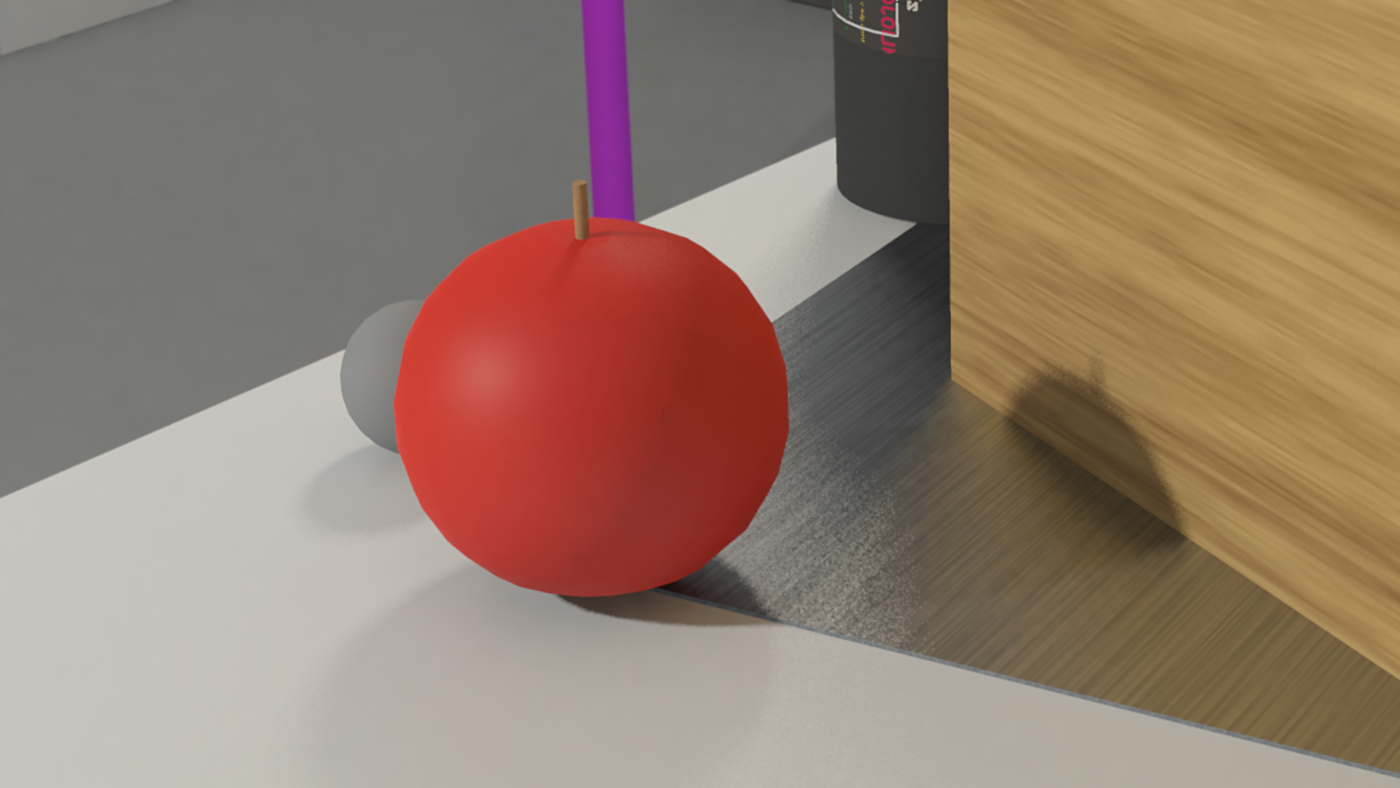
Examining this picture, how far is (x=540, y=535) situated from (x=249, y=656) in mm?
59

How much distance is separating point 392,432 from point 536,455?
0.293ft

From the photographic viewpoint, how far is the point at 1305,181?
1.781ft

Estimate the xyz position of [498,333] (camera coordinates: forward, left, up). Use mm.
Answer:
(557, 34, 10)

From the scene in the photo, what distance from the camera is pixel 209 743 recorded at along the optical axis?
21.55 inches

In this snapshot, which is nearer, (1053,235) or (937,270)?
(1053,235)

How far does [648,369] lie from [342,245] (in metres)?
2.289

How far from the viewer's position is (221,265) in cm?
278.7

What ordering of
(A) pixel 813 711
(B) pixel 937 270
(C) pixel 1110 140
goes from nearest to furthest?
(A) pixel 813 711, (C) pixel 1110 140, (B) pixel 937 270

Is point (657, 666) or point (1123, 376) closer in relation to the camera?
point (657, 666)

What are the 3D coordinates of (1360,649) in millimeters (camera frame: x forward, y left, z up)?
(558, -113, -44)

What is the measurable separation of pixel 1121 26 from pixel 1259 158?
0.044 m

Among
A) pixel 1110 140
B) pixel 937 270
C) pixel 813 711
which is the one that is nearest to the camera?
pixel 813 711

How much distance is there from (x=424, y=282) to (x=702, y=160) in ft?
1.184

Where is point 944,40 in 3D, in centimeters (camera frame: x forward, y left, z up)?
(73.5, -5.5, 7.9)

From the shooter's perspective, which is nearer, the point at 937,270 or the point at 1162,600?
the point at 1162,600

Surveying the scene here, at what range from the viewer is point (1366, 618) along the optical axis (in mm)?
554

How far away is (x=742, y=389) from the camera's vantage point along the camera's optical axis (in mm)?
562

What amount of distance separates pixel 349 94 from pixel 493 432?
8.778ft

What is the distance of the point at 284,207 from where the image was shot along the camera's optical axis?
291.1cm

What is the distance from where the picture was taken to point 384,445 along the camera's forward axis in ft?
2.104

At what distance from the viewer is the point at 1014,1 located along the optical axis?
2.021 feet

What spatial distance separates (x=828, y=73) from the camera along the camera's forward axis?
10.487 feet
